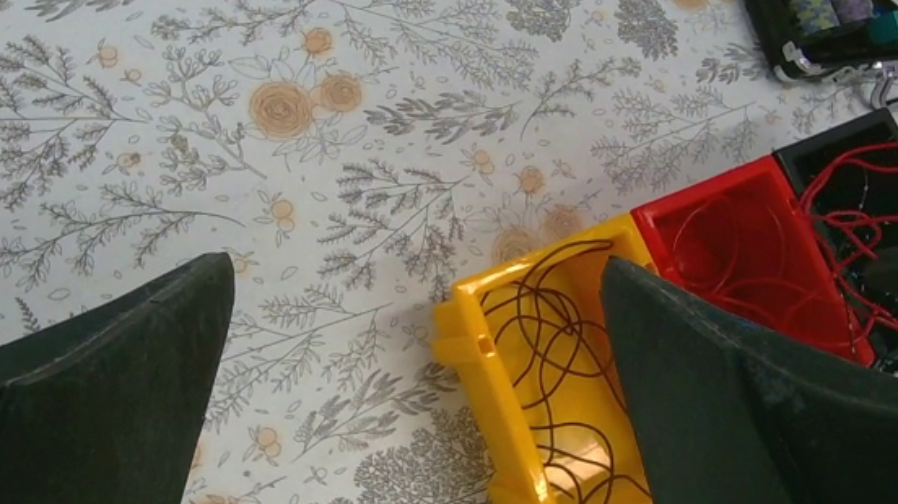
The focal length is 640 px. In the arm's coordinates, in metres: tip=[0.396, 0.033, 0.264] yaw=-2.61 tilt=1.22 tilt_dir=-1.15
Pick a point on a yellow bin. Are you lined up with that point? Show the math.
Yellow bin: pixel (488, 366)
Spot straight below the gripper: (302, 355)
Error right in the image ≈ 0.085 m
Error up in the image ≈ -0.009 m
Image right, in the arm's axes = (cos(yaw), sin(yaw)) = (cos(-2.61), sin(-2.61)) = (-0.862, -0.507)
Image up, in the arm's axes = (-sin(yaw), cos(yaw)) = (0.507, -0.862)
Move = error right * image right + error up * image up = 0.085 * (-0.862, -0.507) + (-0.009) * (0.507, -0.862) = (-0.078, -0.035) m
New position = tip + move = (0.396, 0.033) + (-0.078, -0.035) = (0.318, -0.002) m
Length of the move = sqrt((-0.078)^2 + (-0.035)^2) = 0.085 m
Lined up (within 0.02 m)? 0.085 >= 0.02, so no
